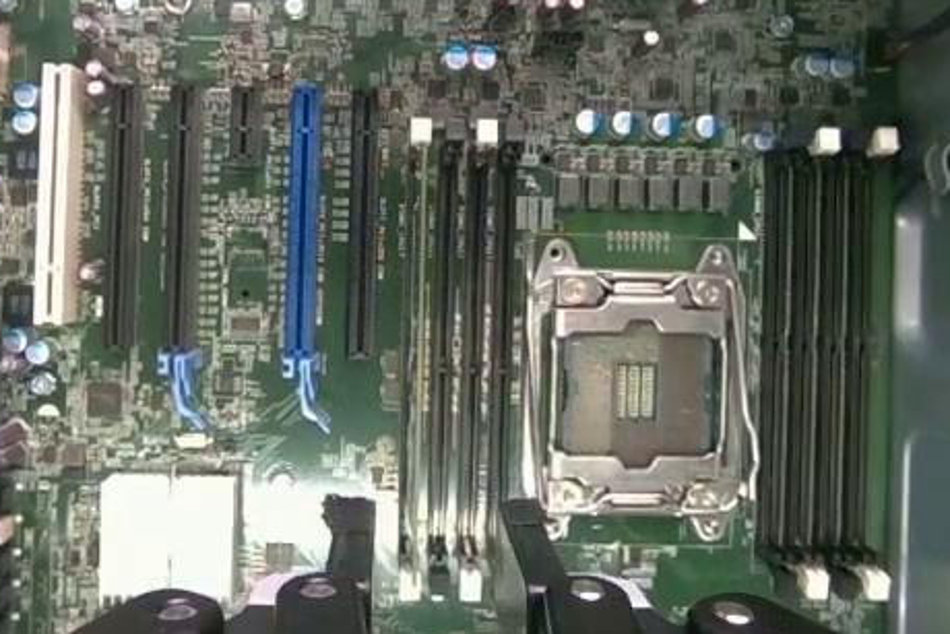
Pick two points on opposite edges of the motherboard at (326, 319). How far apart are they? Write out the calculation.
Physical size: about 30.4 cm
Endpoints: (7, 330), (886, 300)
Size in the image = sqrt((886 - 7)^2 + (330 - 300)^2) = 880 px
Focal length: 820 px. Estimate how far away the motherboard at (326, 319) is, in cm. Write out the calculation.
Depth = focal length * physical size / size in the image = 820 * 30.4 / 880 = 28.3 cm
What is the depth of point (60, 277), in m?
0.265
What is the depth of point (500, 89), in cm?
28.3
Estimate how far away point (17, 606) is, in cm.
27.7
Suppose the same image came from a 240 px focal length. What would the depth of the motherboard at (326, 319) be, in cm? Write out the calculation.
Depth = focal length * physical size / size in the image = 240 * 30.4 / 880 = 8.3 cm
